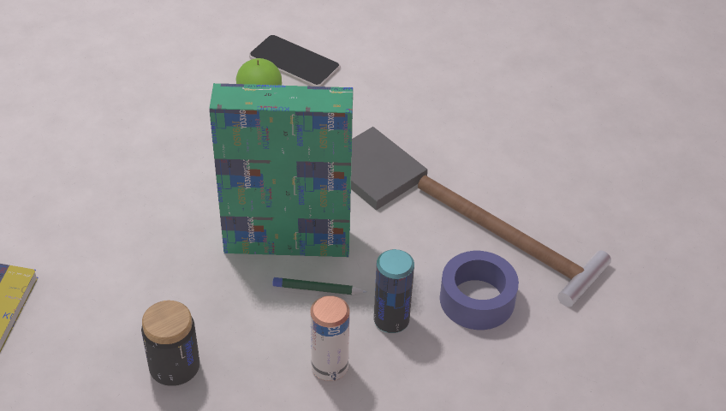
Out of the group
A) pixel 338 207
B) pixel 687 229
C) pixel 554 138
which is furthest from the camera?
pixel 554 138

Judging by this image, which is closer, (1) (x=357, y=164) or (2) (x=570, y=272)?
(2) (x=570, y=272)

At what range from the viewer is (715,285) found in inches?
68.13

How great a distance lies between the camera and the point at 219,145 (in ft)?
5.189

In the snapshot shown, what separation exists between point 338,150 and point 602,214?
49.5 centimetres

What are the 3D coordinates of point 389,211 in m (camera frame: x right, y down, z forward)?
(0.042, 0.009, 1.821)

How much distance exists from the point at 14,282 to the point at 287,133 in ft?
1.572

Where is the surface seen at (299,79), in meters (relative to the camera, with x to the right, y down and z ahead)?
(-0.115, -0.227, 2.028)

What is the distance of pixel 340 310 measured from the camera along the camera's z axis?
59.52 inches

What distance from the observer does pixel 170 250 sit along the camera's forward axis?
5.751 ft

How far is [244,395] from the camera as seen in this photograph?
62.01 inches

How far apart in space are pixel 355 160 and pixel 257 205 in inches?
10.07

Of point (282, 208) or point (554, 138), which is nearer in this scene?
point (282, 208)

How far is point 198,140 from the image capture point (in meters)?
1.922

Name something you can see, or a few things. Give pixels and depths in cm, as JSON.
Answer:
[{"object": "jar", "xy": [170, 342], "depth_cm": 150.8}, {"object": "hammer", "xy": [524, 242], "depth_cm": 175.1}]

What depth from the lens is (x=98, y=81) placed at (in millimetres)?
2019

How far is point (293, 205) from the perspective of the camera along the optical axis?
1667mm

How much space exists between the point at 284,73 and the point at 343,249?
17.53 inches
